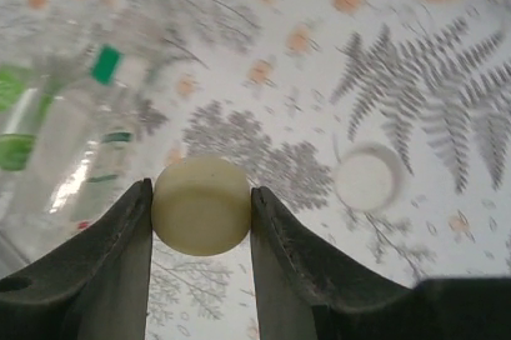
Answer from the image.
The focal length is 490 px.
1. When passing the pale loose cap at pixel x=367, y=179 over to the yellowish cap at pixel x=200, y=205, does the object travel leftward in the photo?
Yes.
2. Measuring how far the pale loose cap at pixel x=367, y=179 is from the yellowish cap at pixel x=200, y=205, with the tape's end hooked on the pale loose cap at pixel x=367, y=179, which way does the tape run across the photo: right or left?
Left.
